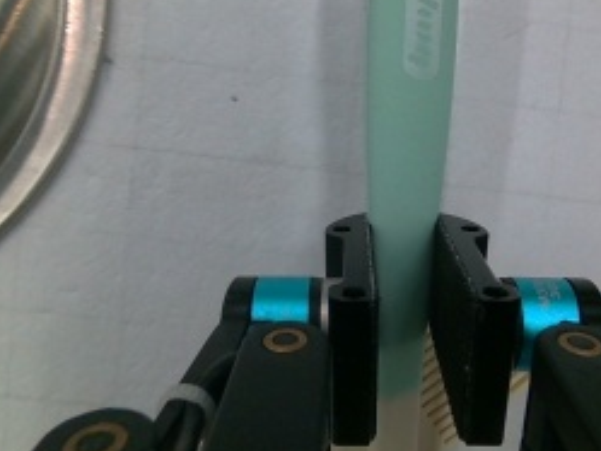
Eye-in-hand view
Of the two, point (428, 3) and point (537, 49), the one nearest the camera is point (428, 3).
Of the two, point (6, 78) and point (298, 338), the one nearest the camera is point (298, 338).
Point (537, 49) and point (146, 44) are 3.5 inches apart.
The picture puts point (146, 44) at a depth of 4.7 inches.
The vector from point (553, 213) to point (428, 3) has a length of 2.5 inches.
Going straight from point (476, 85) to point (298, 338) covers 3.1 inches.
From the viewpoint of this photo, point (553, 213) is 4.6 inches away.
The z-distance from the camera to point (476, 85) is 4.6 inches.
